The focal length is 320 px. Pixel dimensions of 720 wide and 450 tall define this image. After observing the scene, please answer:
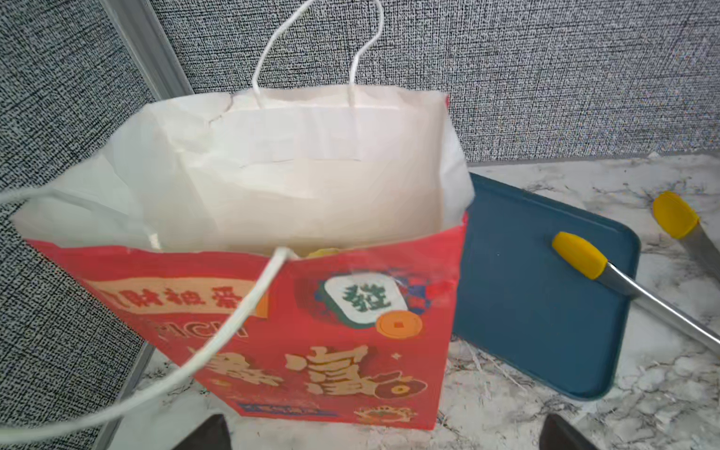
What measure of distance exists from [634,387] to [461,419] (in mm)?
181

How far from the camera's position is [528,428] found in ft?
0.941

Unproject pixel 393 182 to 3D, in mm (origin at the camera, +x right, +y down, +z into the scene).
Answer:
(29, -32, 262)

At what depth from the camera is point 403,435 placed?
0.971 ft

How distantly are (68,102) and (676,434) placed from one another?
0.721 meters

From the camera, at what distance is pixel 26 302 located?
1.100 feet

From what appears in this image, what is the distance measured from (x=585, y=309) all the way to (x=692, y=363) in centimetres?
10.7

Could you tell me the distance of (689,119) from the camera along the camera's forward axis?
51.2cm

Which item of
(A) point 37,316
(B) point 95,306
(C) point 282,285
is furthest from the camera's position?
(B) point 95,306

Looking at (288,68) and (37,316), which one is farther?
(288,68)

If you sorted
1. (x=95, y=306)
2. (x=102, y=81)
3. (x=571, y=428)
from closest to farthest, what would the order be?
(x=571, y=428) → (x=95, y=306) → (x=102, y=81)

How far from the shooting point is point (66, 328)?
36.9 cm

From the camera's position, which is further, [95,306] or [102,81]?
[102,81]

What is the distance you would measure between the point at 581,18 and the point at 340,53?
0.346m

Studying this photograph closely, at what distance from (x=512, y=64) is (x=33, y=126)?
23.98 inches

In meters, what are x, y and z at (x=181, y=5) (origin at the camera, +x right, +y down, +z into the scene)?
(-0.254, -0.292, 0.488)

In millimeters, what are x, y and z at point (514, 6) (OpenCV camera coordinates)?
(216, -282, 446)

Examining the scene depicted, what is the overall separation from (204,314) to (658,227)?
56.5cm

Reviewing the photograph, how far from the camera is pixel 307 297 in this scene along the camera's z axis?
0.157 metres

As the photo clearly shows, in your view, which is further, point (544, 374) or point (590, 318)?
point (590, 318)

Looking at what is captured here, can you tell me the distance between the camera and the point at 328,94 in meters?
0.228

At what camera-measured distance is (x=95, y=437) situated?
38.2cm

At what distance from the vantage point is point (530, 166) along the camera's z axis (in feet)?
1.742
